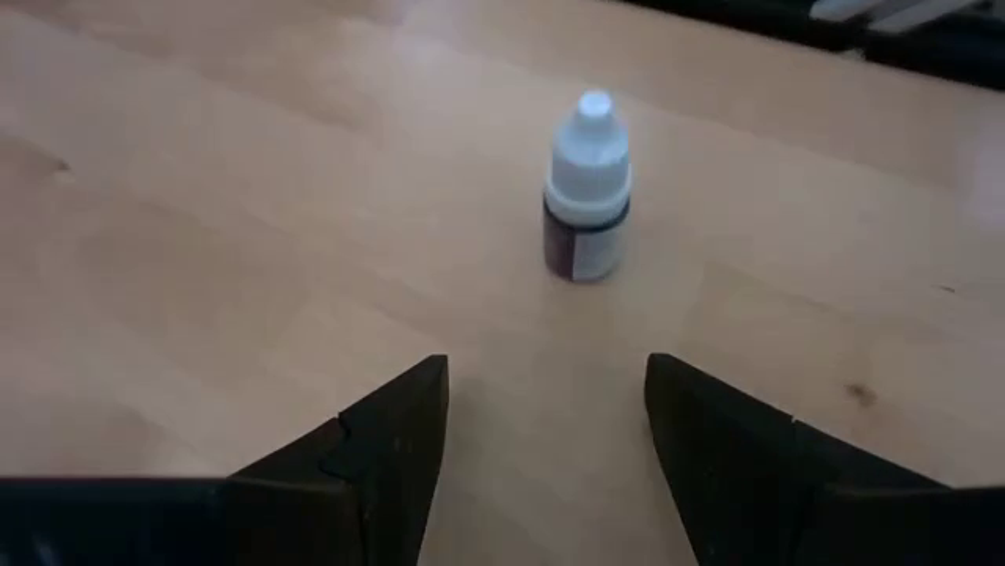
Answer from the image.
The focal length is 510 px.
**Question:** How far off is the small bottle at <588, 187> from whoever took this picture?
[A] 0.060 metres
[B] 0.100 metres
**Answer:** B

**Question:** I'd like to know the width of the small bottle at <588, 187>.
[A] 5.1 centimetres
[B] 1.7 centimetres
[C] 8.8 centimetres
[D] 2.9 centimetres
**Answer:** B

